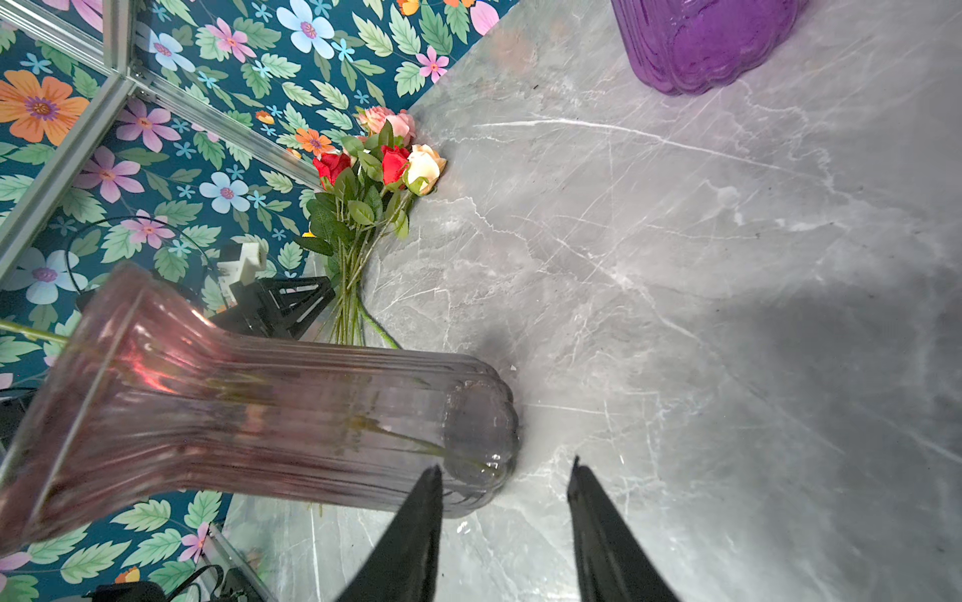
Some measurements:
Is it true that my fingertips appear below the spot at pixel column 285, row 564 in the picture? no
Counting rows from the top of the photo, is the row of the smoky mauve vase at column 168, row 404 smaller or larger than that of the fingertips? smaller
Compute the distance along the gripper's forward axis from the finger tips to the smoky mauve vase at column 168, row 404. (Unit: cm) 2.7 cm
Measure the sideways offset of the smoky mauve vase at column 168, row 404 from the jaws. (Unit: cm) left by 11.8 cm
